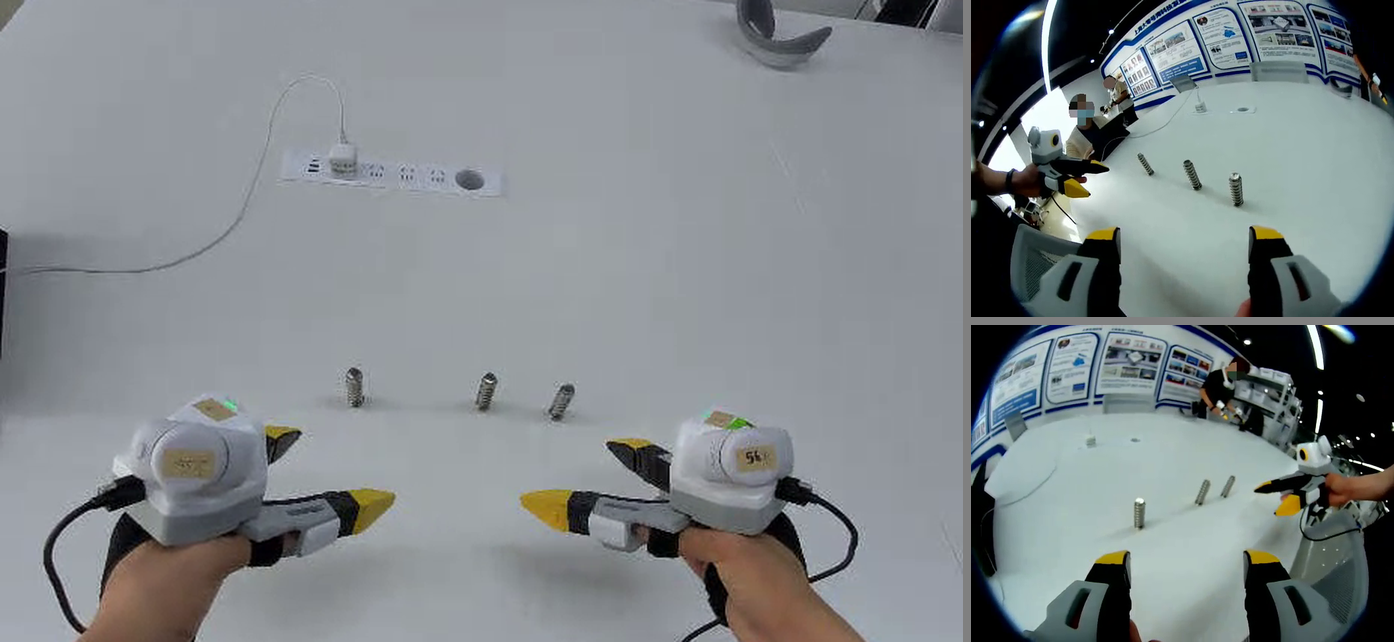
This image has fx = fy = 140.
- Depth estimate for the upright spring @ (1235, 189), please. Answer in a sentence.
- It's roughly 163 millimetres from the lens.
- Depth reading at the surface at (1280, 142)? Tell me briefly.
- Roughly 245 millimetres.
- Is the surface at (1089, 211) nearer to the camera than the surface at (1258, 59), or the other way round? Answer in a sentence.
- It looks like the surface at (1089, 211) is nearer.
